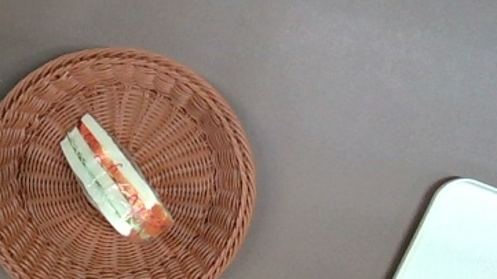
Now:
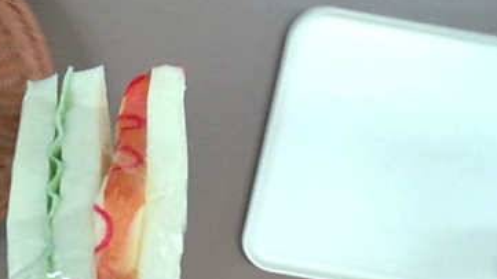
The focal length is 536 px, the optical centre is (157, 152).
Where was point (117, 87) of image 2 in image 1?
[285, 207]
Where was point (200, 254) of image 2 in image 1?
out of view
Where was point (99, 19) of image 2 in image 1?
[284, 151]
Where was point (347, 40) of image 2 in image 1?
[477, 203]
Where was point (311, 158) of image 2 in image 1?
out of view
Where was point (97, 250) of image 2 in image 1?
out of view
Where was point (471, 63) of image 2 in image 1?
out of view
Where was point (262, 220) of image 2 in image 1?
out of view
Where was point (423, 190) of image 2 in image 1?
out of view
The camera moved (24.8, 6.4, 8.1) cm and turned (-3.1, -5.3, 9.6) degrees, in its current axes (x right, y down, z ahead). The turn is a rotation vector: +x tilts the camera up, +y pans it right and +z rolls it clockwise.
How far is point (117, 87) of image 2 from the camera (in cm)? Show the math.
In image 1: (285, 207)
Lens distortion: small
Without the rotation = (285, 207) rotated by (3.1, 5.3, -9.6) degrees = (343, 152)
Disparity in x = 343 - 117 = 226 px
Pixels from centre = 343 - 157 = 186 px
Depth = (focal length * move right - pixels from centre * move ahead) / disparity = (536 * 24.8 - 186 * 8.1) / 226 = (13292.8 - 1506.6) / 226 = 11786.2 / 226 = 52.2 cm
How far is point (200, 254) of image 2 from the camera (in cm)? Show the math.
In image 1: out of view, so can't triangulate
Estimated depth ~ 56.2 cm
